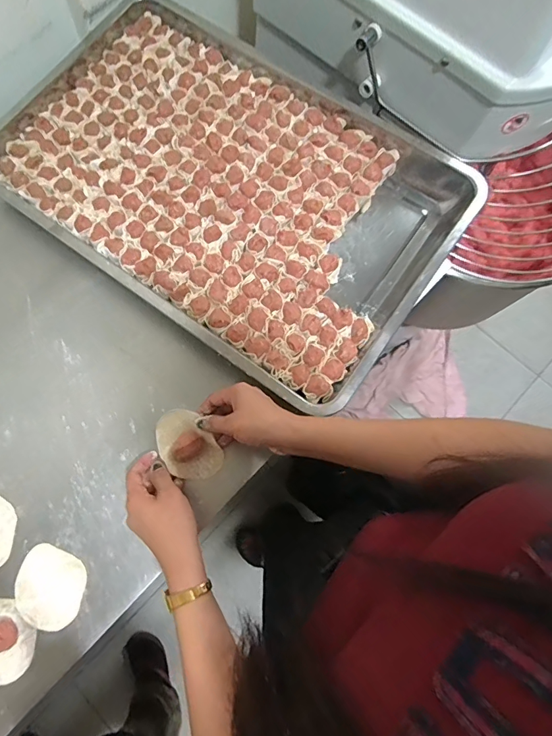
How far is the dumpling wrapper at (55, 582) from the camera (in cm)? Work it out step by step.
Edges: (49, 543), (49, 633)
Actual size: about 10.0 cm
Apparent size = 633 - 543 = 90 px
Focal length: about 420 px
Distance from the camera = focal length * actual size / apparent size = 420 * 10.0 / 90 = 46.7 cm
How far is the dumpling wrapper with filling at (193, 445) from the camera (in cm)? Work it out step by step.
Edges: (164, 414), (208, 478)
Actual size: about 9.3 cm
Apparent size = sqrt((208 - 164)^2 + (478 - 414)^2) = 78 px
Distance from the camera = focal length * actual size / apparent size = 420 * 9.3 / 78 = 50.1 cm
